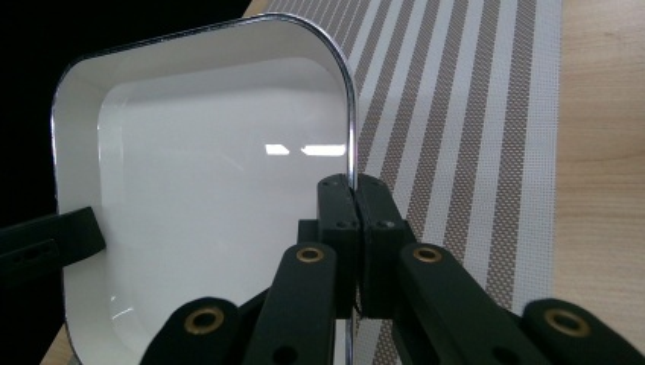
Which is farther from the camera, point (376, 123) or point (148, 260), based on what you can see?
point (376, 123)

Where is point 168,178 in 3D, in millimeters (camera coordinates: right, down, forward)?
(-78, -2, 168)

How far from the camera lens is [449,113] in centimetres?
21.3

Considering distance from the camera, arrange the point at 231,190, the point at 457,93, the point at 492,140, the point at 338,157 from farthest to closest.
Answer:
the point at 457,93, the point at 492,140, the point at 231,190, the point at 338,157

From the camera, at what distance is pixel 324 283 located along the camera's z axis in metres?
0.060

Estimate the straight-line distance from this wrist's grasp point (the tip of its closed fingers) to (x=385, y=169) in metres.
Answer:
0.107

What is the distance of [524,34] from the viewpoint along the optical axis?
219 mm

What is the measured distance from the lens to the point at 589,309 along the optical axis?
0.449 ft

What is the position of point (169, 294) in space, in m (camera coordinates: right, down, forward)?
(-0.075, 0.056, 0.163)

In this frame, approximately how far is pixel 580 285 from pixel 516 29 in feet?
0.559

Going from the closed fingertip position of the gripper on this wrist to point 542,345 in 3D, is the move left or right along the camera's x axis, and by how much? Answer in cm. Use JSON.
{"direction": "right", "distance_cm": 2.6}

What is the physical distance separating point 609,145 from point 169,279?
23.0 cm

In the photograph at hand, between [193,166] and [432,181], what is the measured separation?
0.133 meters

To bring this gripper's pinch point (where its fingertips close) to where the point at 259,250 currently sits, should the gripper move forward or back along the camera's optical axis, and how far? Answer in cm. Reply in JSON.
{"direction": "forward", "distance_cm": 2.6}

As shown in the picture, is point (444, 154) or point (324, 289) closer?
point (324, 289)

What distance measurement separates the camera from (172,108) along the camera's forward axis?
16.8 cm

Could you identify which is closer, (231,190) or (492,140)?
(231,190)

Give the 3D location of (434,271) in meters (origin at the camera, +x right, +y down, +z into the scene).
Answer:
(0.022, 0.018, 0.065)

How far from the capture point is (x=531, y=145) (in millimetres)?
181

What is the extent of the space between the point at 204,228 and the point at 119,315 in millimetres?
68

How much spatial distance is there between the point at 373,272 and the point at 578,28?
22.9 cm

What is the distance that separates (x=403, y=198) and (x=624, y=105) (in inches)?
4.79

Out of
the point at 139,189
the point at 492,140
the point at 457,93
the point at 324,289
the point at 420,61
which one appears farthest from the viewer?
the point at 420,61

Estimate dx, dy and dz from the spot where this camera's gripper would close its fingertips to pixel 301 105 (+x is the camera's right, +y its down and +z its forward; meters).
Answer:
(-0.017, -0.037, 0.020)

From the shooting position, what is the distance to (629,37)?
0.614 ft

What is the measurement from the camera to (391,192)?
20.3cm

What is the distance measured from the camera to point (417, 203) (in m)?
0.193
